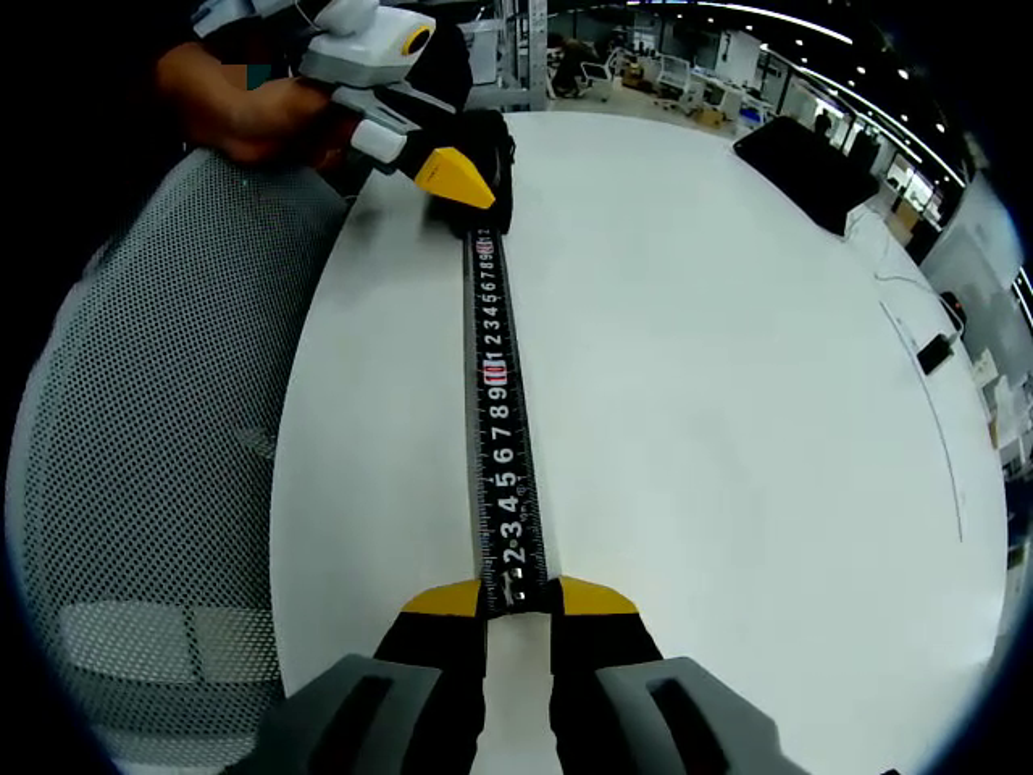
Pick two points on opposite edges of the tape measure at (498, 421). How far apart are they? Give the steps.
Actual size ≈ 2.4 cm
Endpoints: (468, 425), (527, 418)
Apparent size = sqrt((527 - 468)^2 + (425 - 418)^2) = 59 px
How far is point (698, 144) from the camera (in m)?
0.341
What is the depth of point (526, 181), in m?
0.258
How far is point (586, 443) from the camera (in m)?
0.154
